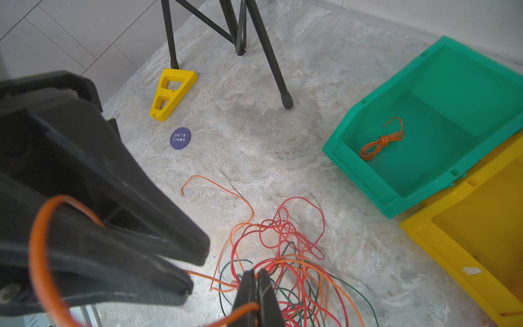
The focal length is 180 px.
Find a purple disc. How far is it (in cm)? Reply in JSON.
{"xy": [180, 136], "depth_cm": 39.7}
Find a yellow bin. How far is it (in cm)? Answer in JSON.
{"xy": [465, 227], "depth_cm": 22.9}
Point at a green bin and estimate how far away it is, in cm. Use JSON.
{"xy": [455, 96], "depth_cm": 24.6}
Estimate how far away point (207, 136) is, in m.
0.383
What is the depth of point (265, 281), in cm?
8.0
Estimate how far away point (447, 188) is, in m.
0.193
